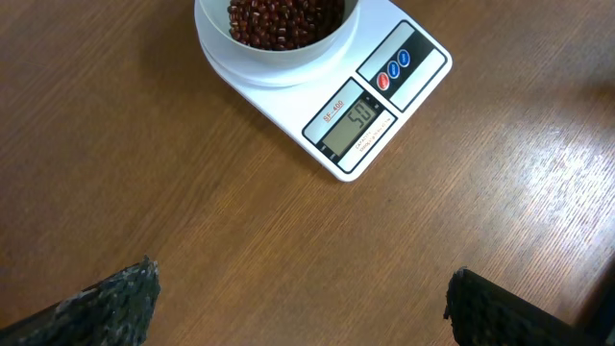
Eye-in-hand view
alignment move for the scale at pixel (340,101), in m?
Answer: Right by 0.029 m and up by 0.009 m
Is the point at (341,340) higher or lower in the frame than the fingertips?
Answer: Lower
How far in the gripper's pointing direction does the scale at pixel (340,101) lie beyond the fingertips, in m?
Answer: Around 0.203 m
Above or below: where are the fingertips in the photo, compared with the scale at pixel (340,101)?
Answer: Below
